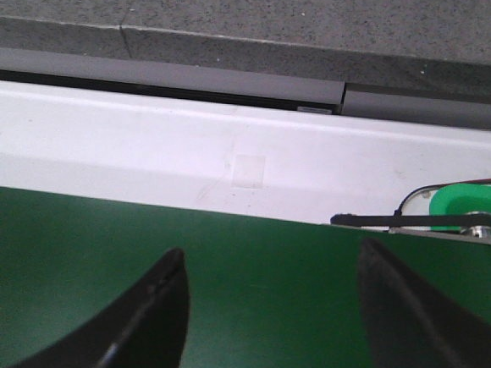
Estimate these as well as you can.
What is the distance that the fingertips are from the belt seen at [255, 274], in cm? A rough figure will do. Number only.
17
